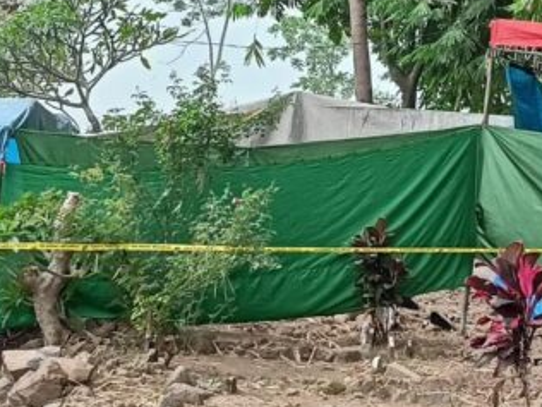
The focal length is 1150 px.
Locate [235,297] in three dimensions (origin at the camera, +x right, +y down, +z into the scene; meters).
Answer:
(-0.26, 0.70, 8.56)

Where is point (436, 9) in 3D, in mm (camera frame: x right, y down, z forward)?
(2206, -2588, 15246)

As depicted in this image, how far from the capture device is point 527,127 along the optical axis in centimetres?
1008

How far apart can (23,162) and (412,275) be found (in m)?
3.09

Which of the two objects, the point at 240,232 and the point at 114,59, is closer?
the point at 240,232

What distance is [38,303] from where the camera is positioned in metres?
8.02

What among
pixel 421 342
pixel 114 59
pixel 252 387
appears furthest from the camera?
pixel 114 59

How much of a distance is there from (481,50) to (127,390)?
9.32 m

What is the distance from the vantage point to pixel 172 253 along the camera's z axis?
8136mm

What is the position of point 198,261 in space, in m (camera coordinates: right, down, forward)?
(-0.50, 0.40, 7.98)

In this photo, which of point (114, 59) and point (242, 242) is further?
point (114, 59)

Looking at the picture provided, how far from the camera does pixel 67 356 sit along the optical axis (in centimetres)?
767

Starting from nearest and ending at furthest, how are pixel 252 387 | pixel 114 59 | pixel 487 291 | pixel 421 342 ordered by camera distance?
pixel 487 291 < pixel 252 387 < pixel 421 342 < pixel 114 59

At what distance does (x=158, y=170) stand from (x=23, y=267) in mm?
1177

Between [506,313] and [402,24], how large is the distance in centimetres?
1124

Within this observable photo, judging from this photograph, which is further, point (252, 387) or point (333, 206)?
point (333, 206)

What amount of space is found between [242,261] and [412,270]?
165cm

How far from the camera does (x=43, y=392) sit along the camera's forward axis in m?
6.61

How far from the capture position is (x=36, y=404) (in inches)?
259

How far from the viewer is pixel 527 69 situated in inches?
399

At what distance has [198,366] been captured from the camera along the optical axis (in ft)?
25.2

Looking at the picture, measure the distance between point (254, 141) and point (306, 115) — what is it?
0.62 meters

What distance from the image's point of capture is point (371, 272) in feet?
28.1
